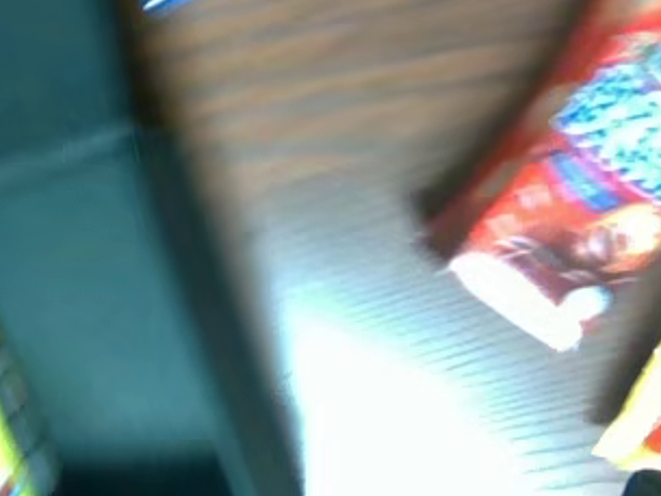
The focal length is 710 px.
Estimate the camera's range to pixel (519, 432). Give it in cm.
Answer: 32.1 cm
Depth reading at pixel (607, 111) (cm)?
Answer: 24.7 cm
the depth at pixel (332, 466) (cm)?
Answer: 32.4 cm
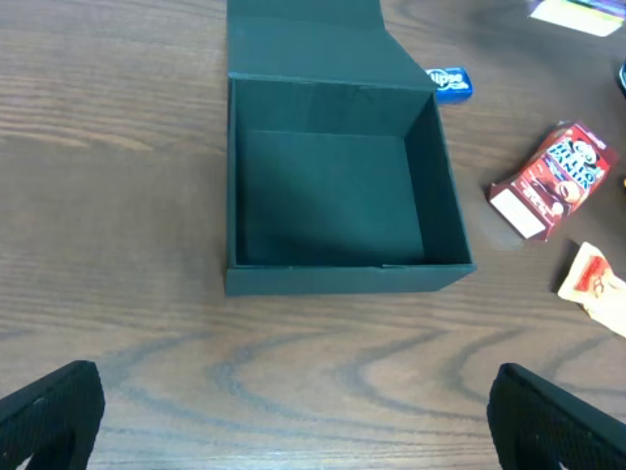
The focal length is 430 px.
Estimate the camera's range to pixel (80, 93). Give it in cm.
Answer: 42.8 cm
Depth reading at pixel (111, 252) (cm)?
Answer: 37.3 cm
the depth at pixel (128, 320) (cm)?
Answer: 35.5 cm
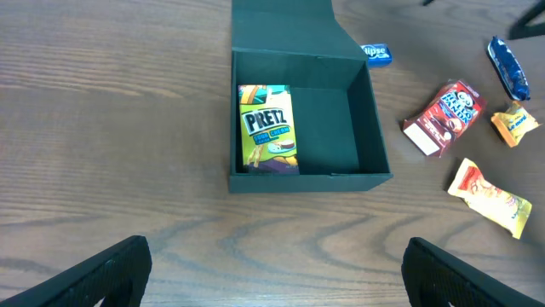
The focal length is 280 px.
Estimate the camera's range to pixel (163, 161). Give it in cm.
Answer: 38.5 cm
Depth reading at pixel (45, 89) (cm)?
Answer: 39.8 cm
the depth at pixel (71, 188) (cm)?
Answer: 35.4 cm
